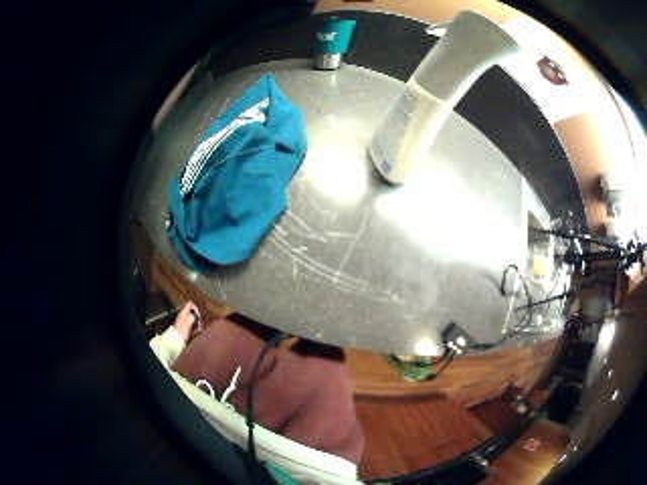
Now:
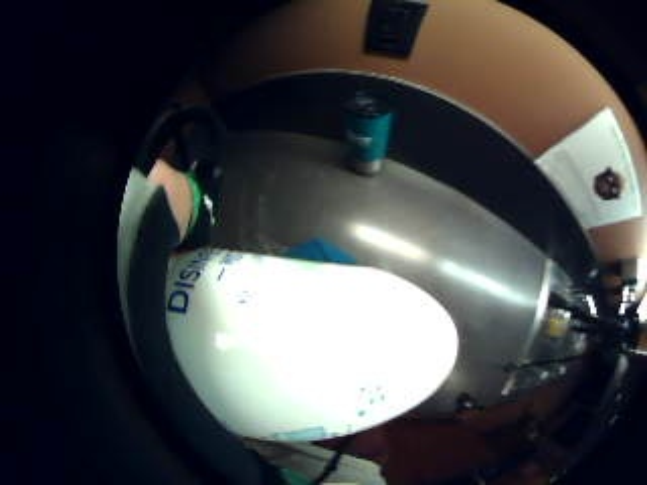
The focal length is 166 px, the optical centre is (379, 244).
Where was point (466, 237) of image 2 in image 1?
hidden
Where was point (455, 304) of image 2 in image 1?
hidden
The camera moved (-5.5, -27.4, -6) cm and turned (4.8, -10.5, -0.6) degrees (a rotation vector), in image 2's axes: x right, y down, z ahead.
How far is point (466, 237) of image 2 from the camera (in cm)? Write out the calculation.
In image 1: hidden, so can't triangulate
Estimated depth ≈ 35.8 cm
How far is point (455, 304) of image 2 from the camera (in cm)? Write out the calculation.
In image 1: hidden, so can't triangulate
Estimated depth ≈ 33.1 cm
